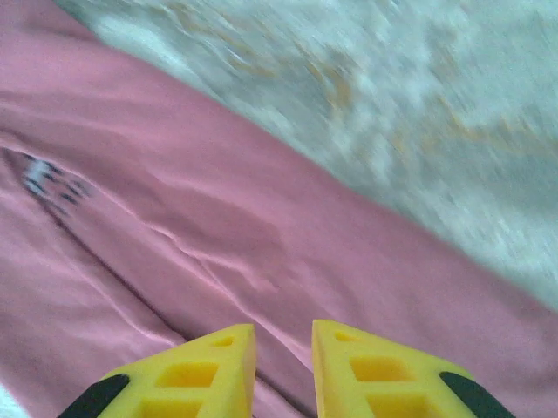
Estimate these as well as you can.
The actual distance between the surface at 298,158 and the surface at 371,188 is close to 0.040 meters.
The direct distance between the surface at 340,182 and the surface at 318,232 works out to 0.028 meters.
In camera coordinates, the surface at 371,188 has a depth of 0.168 meters.
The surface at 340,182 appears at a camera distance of 0.171 meters.
